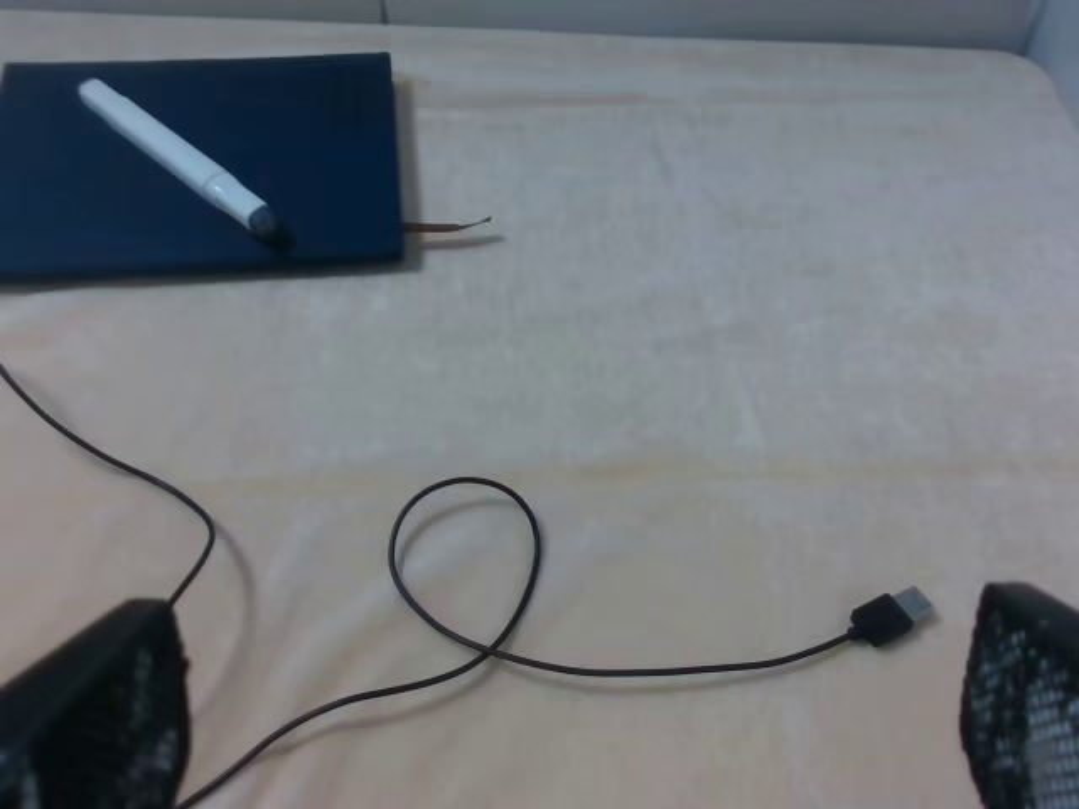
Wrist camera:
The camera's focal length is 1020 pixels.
If you faced the camera, which of your ears, right or left, would be farther from the USB plug?
=> Right.
If the image were mistakenly rotated a full 360 degrees, which side of centre would the USB plug land on, left or right?
=> Right.
